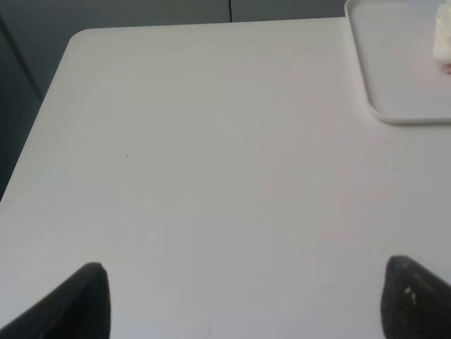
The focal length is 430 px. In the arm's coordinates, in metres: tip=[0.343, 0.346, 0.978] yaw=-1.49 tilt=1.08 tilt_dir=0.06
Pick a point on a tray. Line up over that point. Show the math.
Tray: pixel (395, 78)
Going straight down, the gripper lands: below the image
Offset right in the image ≈ 0.193 m
Offset up in the image ≈ 0.328 m
Image right, in the arm's axes = (cos(yaw), sin(yaw)) = (cos(-1.49), sin(-1.49)) = (0.081, -0.997)
Image up, in the arm's axes = (-sin(yaw), cos(yaw)) = (0.997, 0.081)
Move = offset right × image right + offset up × image up = 0.193 × (0.081, -0.997) + 0.328 × (0.997, 0.081) = (0.343, -0.166) m
Target = tip + move = (0.343, 0.346) + (0.343, -0.166) = (0.686, 0.180) m
Length of the move = √(0.343² + (-0.166)²) = 0.381 m
Lined up already (within 0.02 m)? 0.381 ≥ 0.02, so no
